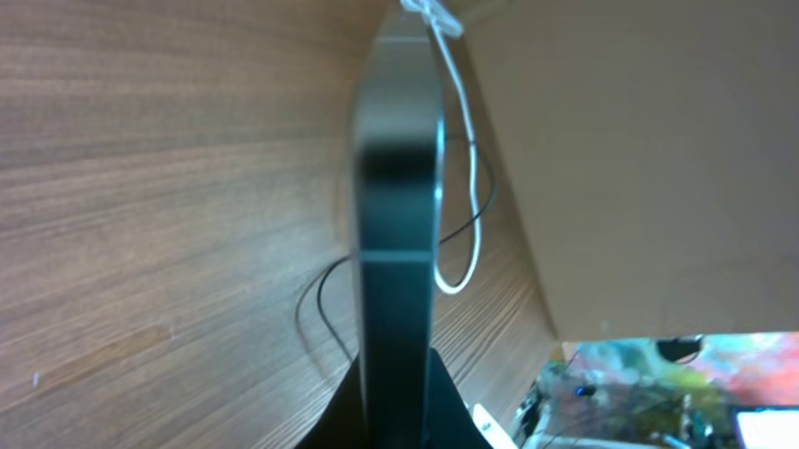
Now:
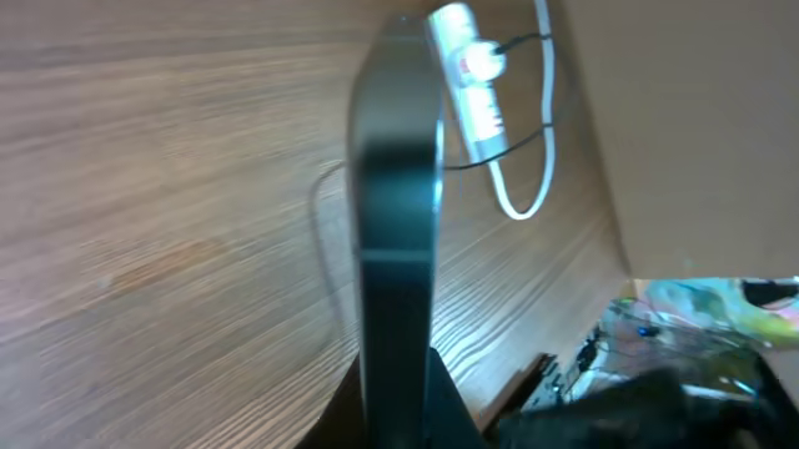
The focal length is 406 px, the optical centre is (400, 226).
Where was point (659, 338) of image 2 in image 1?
[596, 397]
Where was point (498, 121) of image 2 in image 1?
hidden
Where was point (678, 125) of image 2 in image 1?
[584, 204]
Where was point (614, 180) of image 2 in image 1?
[537, 251]
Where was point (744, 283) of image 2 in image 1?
[657, 341]
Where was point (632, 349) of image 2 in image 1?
[572, 410]
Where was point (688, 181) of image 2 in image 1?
[597, 252]
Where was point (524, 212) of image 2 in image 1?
[456, 286]
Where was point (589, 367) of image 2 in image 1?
[534, 430]
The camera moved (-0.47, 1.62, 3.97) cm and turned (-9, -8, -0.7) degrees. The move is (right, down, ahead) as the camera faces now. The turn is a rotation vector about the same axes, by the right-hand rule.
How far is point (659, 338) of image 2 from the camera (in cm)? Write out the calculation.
Match in image 1: (596, 397)
Lens distortion: small
With the camera's turn undone = (596, 397) rotated by (9, 8, 0.7) degrees = (656, 339)
Parallax in x = 656 − 659 = -3 px, too small to triangulate
Depth by eye ≈ 237.4 cm
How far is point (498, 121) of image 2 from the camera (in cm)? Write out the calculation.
Match in image 1: hidden, so can't triangulate
Depth by eye ≈ 55.5 cm
